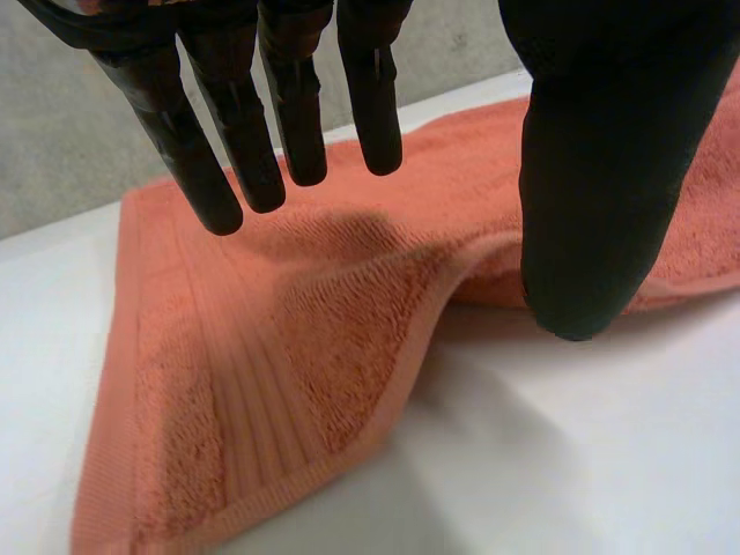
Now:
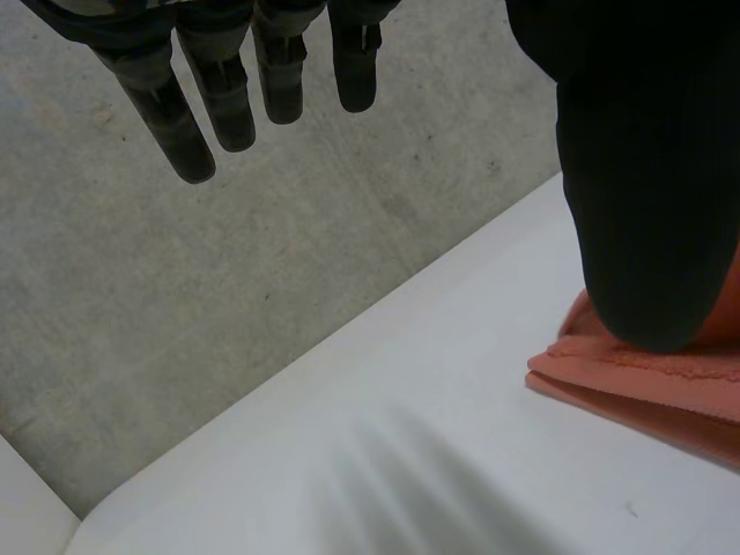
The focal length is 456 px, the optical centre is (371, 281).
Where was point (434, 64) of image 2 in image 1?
out of view
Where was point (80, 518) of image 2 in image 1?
out of view
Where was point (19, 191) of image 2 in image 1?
out of view
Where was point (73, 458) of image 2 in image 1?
out of view
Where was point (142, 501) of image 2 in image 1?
[17, 257]
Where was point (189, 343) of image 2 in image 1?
[95, 120]
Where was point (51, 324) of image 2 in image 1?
out of view
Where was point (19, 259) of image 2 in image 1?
out of view
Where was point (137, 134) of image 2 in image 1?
out of view
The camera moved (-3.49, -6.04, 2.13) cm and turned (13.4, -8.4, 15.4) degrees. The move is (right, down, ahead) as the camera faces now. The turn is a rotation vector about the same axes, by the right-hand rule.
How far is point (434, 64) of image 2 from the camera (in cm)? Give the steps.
Match in image 1: out of view, so can't triangulate
Depth ≈ 70.7 cm
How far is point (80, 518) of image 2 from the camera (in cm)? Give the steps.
Match in image 1: out of view, so can't triangulate
Depth ≈ 58.5 cm
